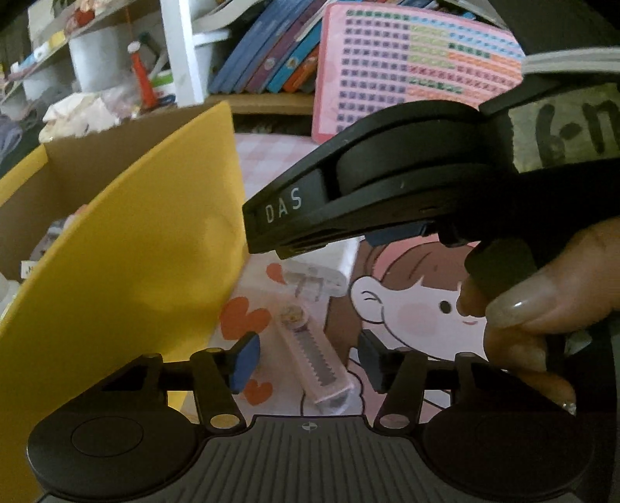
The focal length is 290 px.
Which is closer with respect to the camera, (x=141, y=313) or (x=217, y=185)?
(x=141, y=313)

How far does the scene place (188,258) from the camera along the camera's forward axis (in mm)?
133

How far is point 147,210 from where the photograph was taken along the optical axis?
0.098 meters

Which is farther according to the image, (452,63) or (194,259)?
(452,63)

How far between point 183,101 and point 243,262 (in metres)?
0.354

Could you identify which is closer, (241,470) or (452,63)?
(241,470)

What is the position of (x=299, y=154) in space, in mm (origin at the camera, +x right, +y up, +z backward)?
(-14, 142, -344)

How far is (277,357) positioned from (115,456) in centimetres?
13.6

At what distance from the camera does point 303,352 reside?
163 mm

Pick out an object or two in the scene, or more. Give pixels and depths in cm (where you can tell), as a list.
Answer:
- yellow cardboard box [128,248]: 9.1 cm
- adapter [314,279]: 19.7 cm
- clear pink utility knife [318,360]

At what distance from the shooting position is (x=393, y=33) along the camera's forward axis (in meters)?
0.269

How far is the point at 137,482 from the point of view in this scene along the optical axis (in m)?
0.036

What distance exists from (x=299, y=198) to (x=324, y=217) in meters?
0.011

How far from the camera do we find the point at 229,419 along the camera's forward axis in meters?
0.061

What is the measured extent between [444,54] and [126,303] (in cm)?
41.3

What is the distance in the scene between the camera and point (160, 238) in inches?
4.29

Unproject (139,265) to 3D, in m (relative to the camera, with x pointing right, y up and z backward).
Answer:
(-0.067, 0.001, -0.098)

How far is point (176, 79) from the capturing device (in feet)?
1.153
